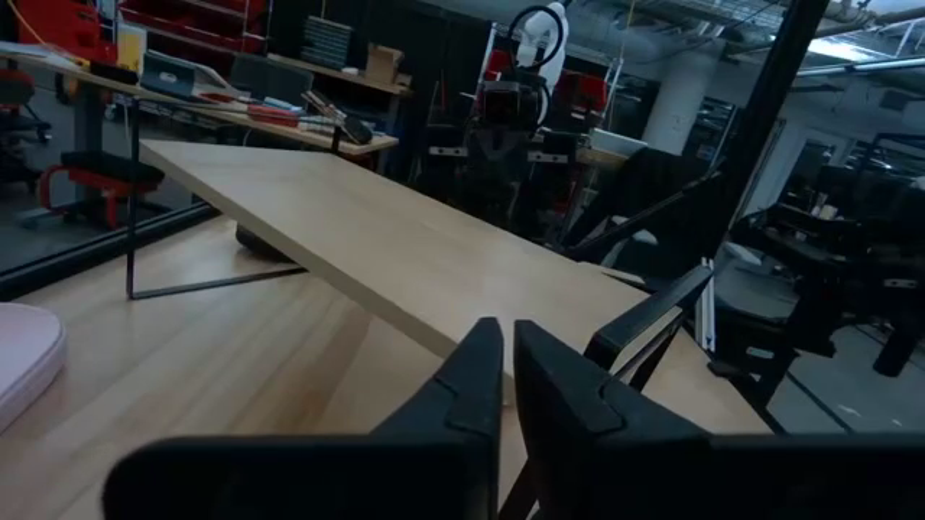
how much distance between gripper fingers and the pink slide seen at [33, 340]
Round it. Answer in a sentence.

The fingertips are 36 centimeters from the pink slide seen at [33, 340].

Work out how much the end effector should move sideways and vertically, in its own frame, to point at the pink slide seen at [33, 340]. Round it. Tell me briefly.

Shift 30 centimeters to the left and 10 centimeters down.

